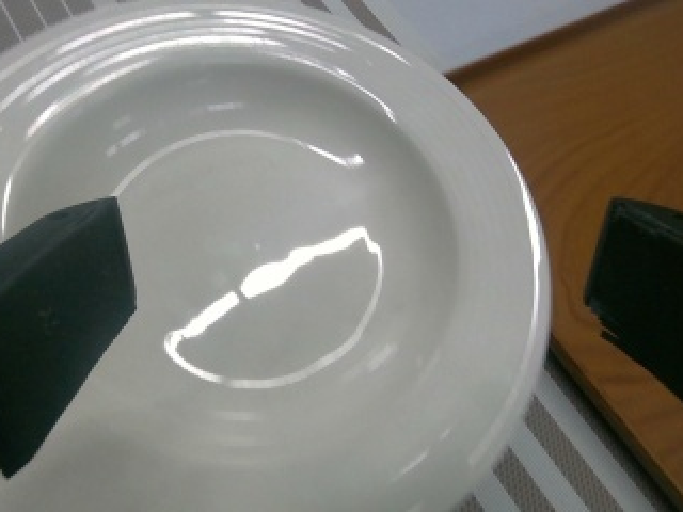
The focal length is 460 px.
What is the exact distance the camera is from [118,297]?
0.08 metres

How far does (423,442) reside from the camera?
0.447 ft

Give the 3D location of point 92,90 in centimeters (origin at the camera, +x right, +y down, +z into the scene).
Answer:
(-9.4, -6.3, 17.2)

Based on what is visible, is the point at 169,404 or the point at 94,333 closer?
the point at 94,333

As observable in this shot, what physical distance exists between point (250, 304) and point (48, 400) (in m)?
0.10

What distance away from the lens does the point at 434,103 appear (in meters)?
0.20

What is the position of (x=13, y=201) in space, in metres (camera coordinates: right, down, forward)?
(-0.109, -0.018, 0.149)

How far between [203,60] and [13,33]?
105 mm

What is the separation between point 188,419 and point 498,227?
128 millimetres

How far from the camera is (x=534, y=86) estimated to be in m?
0.26

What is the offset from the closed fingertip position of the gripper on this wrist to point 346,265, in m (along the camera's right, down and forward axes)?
(0.001, 0.008, 0.076)

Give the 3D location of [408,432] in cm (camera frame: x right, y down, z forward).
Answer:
(2.0, 5.3, 13.9)

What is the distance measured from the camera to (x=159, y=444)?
127mm

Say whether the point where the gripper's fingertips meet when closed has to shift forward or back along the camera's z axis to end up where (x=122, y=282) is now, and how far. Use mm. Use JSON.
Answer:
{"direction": "back", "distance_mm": 24}

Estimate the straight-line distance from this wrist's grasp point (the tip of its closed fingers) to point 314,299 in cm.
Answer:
7.1

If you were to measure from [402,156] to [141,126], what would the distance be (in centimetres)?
10.7

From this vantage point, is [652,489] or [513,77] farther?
[513,77]

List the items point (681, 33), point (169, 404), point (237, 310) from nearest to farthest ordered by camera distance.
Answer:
point (169, 404)
point (237, 310)
point (681, 33)

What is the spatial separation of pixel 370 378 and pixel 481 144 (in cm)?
10.4

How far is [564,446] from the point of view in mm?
176

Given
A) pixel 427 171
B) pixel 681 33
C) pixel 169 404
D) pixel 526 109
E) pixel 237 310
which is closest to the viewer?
pixel 169 404

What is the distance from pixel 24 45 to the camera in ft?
0.54

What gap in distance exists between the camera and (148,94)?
183 mm

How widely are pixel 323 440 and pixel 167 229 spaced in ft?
0.32

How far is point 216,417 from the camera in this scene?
0.15 m

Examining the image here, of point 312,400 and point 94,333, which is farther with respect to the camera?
point 312,400

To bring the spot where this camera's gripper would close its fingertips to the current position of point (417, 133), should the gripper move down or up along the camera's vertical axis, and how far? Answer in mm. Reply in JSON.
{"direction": "up", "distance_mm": 46}
